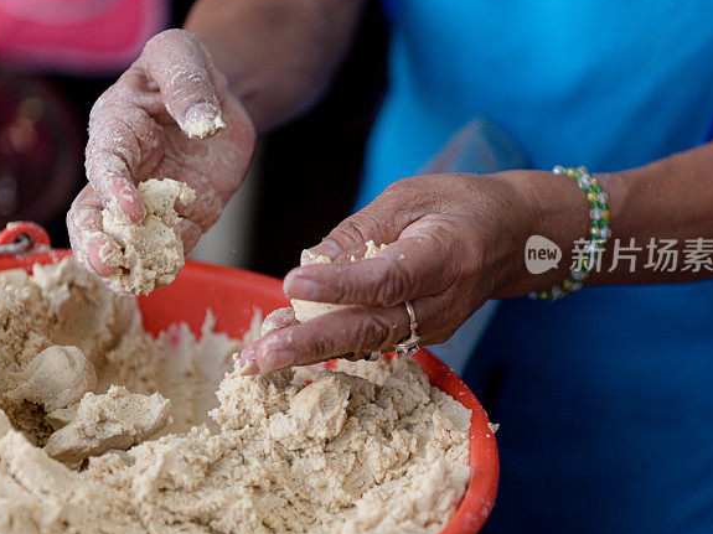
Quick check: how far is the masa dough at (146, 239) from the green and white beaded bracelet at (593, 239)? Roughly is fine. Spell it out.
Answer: twenty-three centimetres
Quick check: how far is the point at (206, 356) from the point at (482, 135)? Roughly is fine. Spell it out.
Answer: twenty-three centimetres
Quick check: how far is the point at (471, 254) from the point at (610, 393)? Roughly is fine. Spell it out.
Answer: twenty-seven centimetres
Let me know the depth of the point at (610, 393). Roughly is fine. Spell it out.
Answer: eighty-two centimetres
